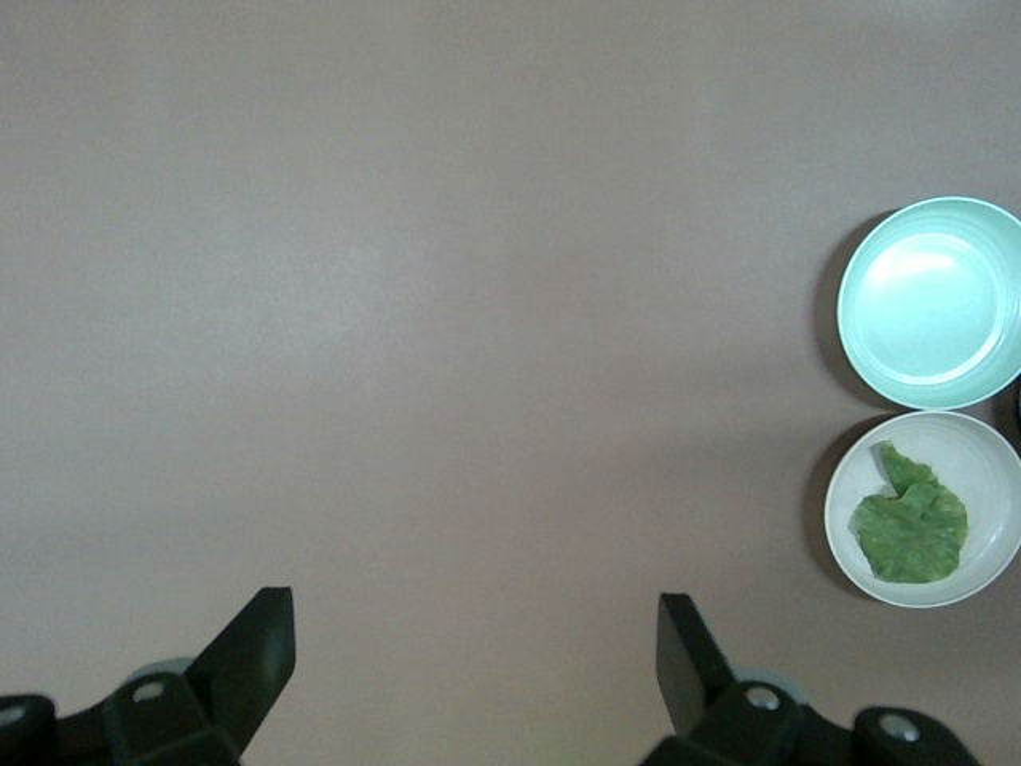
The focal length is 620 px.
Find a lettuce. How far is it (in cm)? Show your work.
Location: (910, 524)
Endpoints: (892, 581), (929, 466)
Apparent size = sqrt((929 - 892)**2 + (581 - 466)**2) = 121 px
Physical size ~ 12.2 cm
Distance = focal length * physical size / apparent size = 620 * 12.2 / 121 = 62.5 cm
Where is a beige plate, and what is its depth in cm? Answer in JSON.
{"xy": [973, 455], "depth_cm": 60.5}
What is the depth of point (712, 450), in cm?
61.7
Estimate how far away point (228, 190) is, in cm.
59.3
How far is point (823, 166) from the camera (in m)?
0.586
